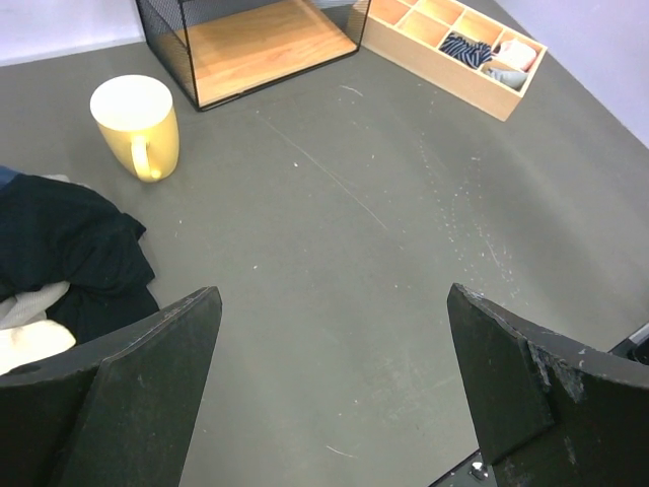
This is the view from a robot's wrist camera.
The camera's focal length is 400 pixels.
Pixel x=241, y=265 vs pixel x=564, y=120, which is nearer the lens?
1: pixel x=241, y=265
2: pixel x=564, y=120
1
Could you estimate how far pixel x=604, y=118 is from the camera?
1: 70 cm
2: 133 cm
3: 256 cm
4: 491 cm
1
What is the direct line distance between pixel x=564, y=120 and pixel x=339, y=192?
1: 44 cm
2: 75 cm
1
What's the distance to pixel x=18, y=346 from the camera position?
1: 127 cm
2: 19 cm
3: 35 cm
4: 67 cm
3
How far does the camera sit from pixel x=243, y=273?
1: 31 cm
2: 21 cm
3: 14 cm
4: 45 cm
4
